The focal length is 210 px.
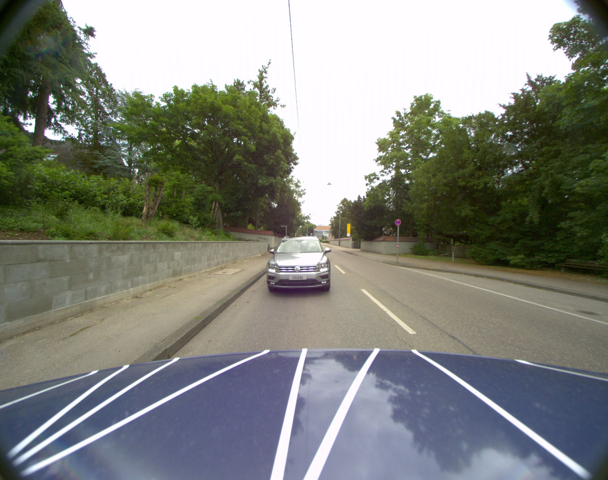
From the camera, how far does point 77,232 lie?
5343mm

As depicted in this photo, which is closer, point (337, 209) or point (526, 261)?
point (526, 261)

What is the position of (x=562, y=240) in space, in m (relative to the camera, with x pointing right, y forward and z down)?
(13.69, 11.35, -0.12)

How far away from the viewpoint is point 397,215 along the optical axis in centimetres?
2554

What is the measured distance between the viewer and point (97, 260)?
400 centimetres

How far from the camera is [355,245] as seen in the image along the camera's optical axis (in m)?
42.7

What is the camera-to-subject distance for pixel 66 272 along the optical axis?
3468mm

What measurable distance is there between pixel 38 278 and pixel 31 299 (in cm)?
29

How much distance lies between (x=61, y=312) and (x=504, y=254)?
697 inches

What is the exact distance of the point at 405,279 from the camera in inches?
342

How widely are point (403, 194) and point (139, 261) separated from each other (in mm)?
28424

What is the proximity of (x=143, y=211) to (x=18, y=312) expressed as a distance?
6.76 meters

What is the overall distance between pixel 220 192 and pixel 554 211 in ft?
73.7

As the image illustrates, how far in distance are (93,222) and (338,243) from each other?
52.4 metres

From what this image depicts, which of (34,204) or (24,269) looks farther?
(34,204)

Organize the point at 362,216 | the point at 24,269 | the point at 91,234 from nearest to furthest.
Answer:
the point at 24,269 < the point at 91,234 < the point at 362,216

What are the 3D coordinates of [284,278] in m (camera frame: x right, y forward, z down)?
(-0.55, 5.58, 0.94)

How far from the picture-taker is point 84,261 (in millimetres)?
3754

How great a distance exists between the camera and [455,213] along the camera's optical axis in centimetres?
1504

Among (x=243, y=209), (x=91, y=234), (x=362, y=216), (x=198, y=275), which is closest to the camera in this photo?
(x=91, y=234)

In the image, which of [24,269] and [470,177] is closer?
[24,269]

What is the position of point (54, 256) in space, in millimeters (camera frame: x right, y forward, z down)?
(-3899, 3314, 223)

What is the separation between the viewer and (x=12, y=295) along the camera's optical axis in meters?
2.84
